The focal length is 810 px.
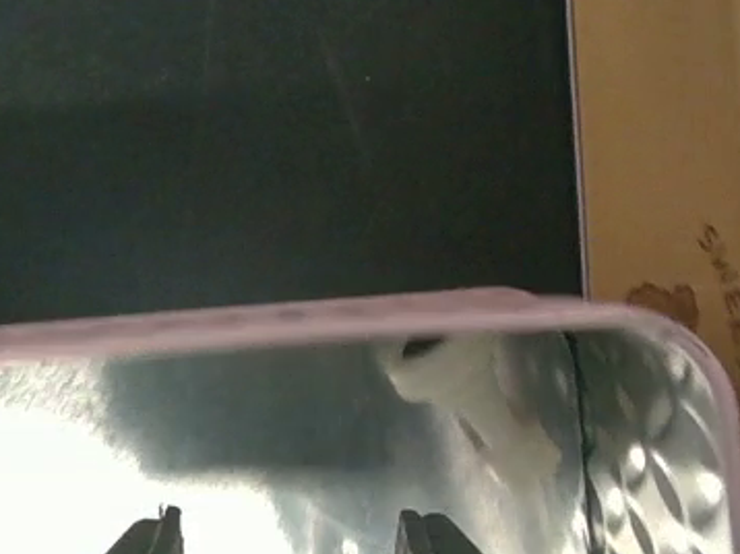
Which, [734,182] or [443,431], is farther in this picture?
[443,431]

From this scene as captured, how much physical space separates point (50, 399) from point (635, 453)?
89 mm

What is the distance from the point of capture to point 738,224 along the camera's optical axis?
3.93 inches

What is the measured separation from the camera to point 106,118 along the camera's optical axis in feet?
0.427

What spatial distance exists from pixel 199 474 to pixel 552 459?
0.057 meters

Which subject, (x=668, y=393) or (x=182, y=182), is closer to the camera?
(x=668, y=393)

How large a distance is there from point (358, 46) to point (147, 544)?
8.9 cm

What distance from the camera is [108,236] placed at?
130mm

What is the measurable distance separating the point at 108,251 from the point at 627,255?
0.268ft

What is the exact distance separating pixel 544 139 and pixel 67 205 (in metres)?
0.080

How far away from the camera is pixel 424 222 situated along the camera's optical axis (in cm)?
13.7

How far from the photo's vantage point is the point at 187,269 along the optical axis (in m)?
0.132

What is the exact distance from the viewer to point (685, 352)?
0.091 m

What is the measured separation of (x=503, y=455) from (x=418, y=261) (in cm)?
3.4

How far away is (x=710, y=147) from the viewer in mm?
105

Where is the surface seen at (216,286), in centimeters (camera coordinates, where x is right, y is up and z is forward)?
(-2.6, -0.2, 13.3)

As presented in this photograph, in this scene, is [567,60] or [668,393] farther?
[567,60]

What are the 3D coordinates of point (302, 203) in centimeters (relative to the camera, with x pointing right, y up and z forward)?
(-1.1, 1.2, 13.4)

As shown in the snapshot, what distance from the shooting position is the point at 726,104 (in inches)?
3.95

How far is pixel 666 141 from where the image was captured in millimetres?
115

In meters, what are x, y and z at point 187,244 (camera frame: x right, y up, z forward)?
(-0.030, 0.005, 0.132)
